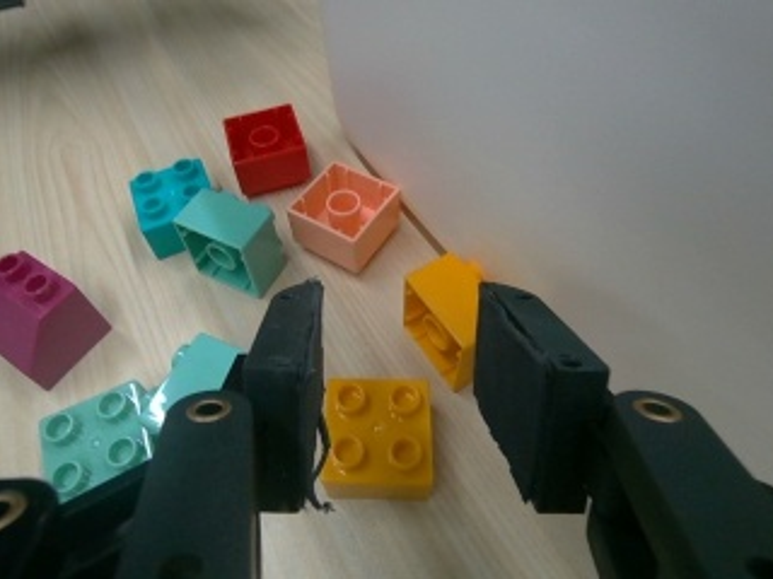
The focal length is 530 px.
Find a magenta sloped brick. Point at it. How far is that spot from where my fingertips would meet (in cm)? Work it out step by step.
Where the fingertips would meet: at (395, 319), depth ~ 11.2 cm
Magenta sloped brick: at (37, 317), depth ~ 17.1 cm
Forward = object depth - fingertip depth = 17.1 - 11.2 = 5.9 cm
Right of the fingertips ~ -11.3 cm
Down from the fingertips ~ 0.3 cm
Total distance = sqrt(forward**2 + right**2 + down**2) = sqrt(5.9**2 + (-11.3)**2 + 0.3**2) = 12.8 cm
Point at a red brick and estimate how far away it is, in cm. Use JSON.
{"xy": [266, 145], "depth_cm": 22.3}
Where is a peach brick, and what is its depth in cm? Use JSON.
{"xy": [344, 215], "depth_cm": 19.7}
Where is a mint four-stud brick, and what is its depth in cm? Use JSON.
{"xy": [95, 440], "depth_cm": 15.5}
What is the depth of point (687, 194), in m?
0.091
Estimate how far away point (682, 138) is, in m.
0.086
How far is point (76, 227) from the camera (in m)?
0.232
